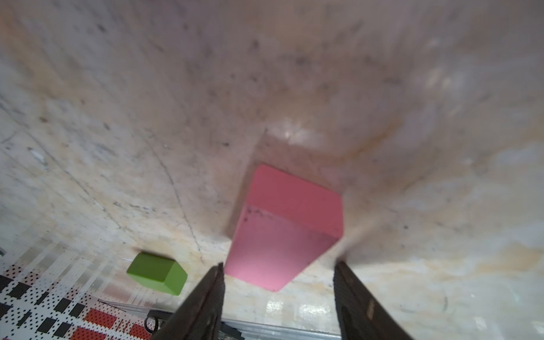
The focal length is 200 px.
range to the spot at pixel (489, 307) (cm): 9.1
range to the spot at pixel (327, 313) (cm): 15.0
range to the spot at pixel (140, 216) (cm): 11.1
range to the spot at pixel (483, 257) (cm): 6.9
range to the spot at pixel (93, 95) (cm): 6.1
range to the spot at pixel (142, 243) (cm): 14.0
